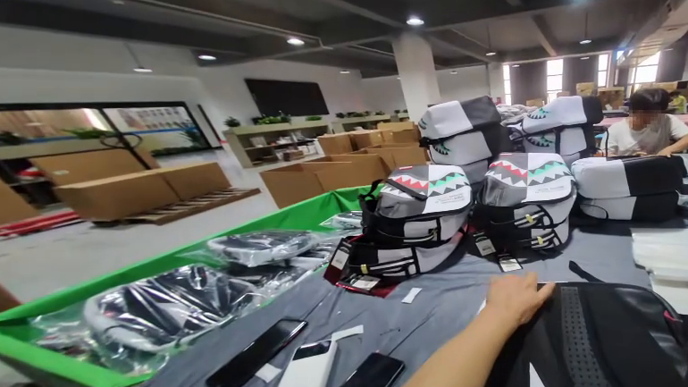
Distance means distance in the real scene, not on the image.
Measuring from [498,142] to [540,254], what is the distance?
688 millimetres

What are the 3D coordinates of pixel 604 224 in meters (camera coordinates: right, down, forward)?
(0.864, 0.150, 0.727)

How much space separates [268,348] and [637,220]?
1.175m

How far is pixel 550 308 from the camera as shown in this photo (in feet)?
1.202

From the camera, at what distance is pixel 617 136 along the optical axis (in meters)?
1.283

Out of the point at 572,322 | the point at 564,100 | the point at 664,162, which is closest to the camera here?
the point at 572,322

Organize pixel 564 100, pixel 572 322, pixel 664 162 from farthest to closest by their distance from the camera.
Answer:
pixel 564 100 > pixel 664 162 > pixel 572 322

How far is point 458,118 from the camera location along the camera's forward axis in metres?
1.015

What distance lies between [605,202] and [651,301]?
58.9 centimetres

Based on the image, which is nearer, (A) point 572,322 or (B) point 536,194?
(A) point 572,322

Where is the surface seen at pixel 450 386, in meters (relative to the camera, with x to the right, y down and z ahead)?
(0.093, 0.251, 0.258)

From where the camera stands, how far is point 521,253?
0.714m

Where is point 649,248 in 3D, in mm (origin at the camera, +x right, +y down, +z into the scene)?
(826, 221, 528)

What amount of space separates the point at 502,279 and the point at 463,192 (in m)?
0.524

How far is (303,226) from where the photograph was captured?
2489mm

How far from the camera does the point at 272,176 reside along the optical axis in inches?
124.04

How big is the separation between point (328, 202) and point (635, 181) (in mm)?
2579

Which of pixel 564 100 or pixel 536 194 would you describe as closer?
pixel 536 194

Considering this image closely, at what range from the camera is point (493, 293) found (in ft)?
1.255

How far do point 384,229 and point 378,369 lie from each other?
41.7cm

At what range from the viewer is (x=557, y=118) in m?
0.899

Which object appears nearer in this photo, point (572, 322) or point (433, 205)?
point (572, 322)

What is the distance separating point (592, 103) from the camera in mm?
979
